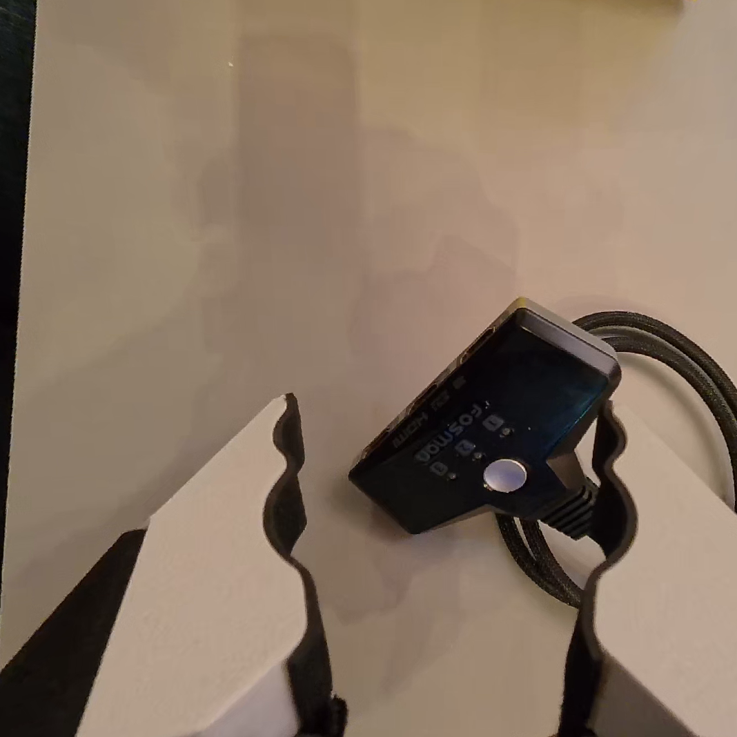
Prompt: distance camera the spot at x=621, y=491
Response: Roughly 3.6in from the viewpoint.

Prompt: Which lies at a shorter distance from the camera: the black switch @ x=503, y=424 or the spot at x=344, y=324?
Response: Closer: the black switch @ x=503, y=424

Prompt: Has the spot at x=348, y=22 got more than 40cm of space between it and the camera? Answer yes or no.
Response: no

